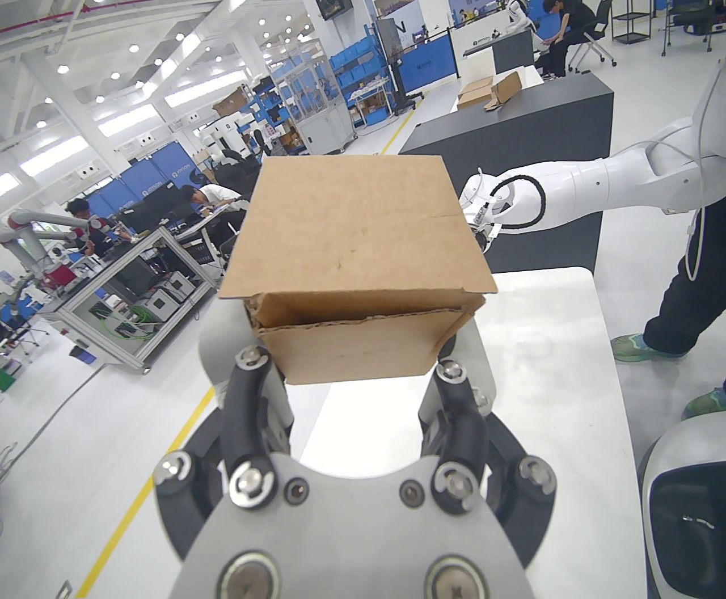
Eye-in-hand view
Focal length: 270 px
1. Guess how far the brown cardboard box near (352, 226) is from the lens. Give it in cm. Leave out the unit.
9.4
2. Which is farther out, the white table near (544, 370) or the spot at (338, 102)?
spot at (338, 102)
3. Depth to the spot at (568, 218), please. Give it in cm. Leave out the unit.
42.9
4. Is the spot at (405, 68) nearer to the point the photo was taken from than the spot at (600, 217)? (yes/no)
No
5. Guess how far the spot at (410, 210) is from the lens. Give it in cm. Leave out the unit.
10.0
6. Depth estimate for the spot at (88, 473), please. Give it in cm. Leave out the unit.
190.4
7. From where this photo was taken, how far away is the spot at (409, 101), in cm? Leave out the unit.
592.5
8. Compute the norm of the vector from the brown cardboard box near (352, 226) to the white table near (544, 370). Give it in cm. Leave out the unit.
58.9
